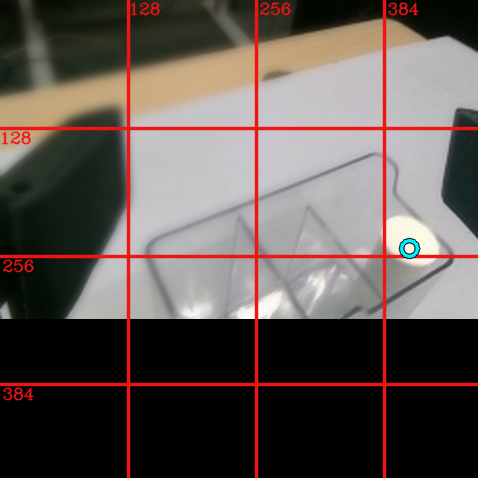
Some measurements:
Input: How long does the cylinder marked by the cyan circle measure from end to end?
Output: That's around 1.4 inches.
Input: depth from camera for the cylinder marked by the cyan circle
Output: Estimated at 7.5 inches.
